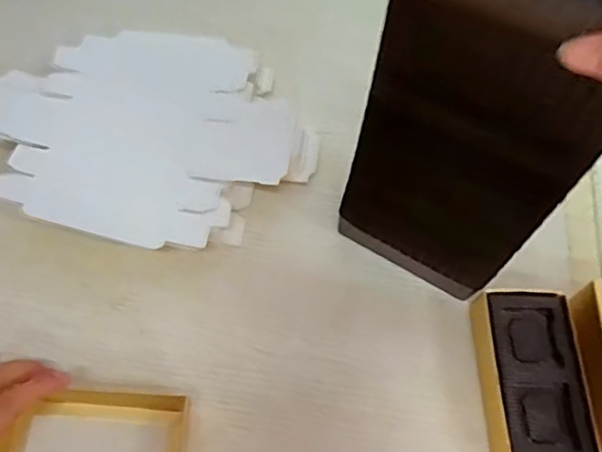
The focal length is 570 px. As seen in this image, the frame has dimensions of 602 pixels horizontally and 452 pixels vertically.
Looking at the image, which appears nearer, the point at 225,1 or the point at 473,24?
the point at 473,24

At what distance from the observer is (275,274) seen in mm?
426

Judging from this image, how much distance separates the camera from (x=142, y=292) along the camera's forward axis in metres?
0.41

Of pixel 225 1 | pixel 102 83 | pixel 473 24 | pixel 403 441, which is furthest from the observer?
pixel 225 1

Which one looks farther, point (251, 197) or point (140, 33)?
point (140, 33)

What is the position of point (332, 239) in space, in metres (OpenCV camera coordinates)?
(0.023, 0.011, 0.447)

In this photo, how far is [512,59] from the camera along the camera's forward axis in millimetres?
287

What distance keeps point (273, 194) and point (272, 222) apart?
0.03 metres

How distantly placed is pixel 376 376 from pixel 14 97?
0.34m

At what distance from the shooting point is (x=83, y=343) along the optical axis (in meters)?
0.39

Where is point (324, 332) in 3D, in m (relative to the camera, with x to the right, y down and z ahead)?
(0.016, 0.075, 0.407)

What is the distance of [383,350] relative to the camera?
15.93 inches

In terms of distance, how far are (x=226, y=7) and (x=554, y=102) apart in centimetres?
36.1

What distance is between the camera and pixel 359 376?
39.4 centimetres

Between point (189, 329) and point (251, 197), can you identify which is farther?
point (251, 197)

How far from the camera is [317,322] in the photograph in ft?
1.34

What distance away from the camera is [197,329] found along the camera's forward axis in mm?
397

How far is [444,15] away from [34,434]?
0.34 meters

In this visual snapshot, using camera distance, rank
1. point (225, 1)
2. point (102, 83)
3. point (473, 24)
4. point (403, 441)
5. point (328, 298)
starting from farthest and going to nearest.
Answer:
point (225, 1) → point (102, 83) → point (328, 298) → point (403, 441) → point (473, 24)

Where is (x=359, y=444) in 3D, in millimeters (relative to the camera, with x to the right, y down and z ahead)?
(37, 141, 372)

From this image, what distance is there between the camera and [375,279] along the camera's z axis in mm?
433

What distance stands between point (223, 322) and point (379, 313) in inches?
4.40

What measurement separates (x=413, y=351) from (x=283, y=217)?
0.453 ft
